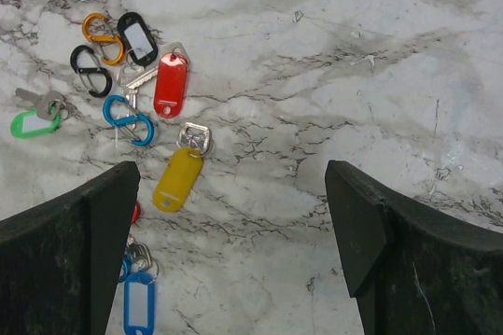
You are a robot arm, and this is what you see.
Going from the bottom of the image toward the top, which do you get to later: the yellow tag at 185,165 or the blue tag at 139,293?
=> The yellow tag
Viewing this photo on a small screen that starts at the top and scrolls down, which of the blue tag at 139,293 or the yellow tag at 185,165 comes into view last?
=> The blue tag
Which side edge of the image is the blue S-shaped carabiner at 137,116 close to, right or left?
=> Left
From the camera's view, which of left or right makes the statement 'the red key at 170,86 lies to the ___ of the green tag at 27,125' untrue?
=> Left
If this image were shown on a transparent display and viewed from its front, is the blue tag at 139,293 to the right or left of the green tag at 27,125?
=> Right
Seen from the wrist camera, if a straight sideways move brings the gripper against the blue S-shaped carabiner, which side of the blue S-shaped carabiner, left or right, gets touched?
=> Right
